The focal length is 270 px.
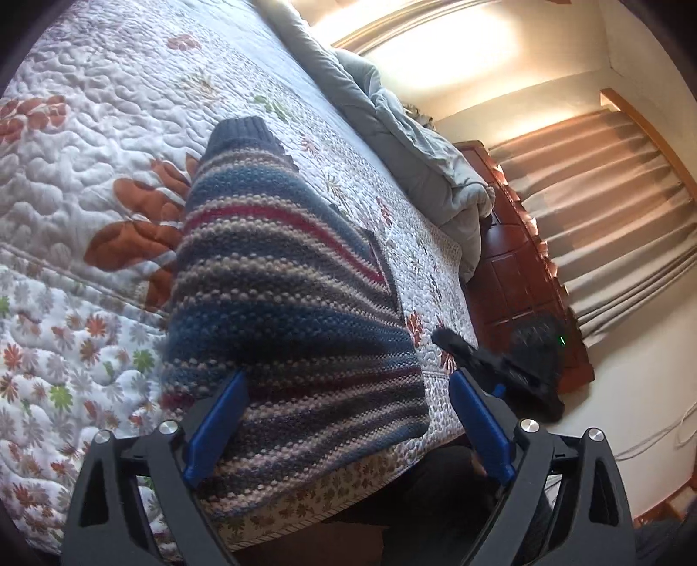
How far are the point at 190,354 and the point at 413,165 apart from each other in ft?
3.465

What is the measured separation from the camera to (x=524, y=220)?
130.8cm

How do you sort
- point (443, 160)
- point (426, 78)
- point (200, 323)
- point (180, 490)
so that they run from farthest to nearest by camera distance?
point (426, 78) → point (443, 160) → point (200, 323) → point (180, 490)

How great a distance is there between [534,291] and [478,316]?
35.2 centimetres

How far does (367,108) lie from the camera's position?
0.820 metres

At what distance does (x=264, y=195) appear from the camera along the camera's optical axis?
0.464 feet

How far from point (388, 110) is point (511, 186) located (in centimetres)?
106.3

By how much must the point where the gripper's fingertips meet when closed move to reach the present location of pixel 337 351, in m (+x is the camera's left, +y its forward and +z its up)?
(0.006, 0.024, 0.002)

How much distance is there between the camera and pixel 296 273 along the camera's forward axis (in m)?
0.137

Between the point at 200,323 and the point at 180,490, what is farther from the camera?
the point at 200,323

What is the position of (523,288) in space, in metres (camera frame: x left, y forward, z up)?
(-0.923, 1.190, 0.044)

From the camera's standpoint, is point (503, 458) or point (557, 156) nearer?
point (503, 458)

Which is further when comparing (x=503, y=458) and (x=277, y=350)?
(x=277, y=350)

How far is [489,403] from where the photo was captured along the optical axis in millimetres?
85

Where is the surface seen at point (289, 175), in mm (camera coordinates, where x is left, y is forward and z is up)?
(40, 167, 83)

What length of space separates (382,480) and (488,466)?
0.253 meters

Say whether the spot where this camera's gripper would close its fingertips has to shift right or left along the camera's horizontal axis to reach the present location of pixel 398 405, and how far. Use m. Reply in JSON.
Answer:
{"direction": "right", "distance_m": 0.044}

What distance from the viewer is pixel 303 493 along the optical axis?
0.549ft

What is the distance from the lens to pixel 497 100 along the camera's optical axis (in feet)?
5.420

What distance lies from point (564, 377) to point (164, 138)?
1596 millimetres

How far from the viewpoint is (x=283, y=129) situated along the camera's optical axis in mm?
377

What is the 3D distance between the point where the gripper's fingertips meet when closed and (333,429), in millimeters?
50

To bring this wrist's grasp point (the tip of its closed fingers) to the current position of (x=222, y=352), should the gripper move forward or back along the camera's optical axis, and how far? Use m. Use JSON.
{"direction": "back", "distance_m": 0.027}

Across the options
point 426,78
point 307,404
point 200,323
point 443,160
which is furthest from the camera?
point 426,78

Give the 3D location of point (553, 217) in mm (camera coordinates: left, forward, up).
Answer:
(-1163, 1135, 447)

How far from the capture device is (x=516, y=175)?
1.370 m

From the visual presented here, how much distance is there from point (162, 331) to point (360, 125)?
993mm
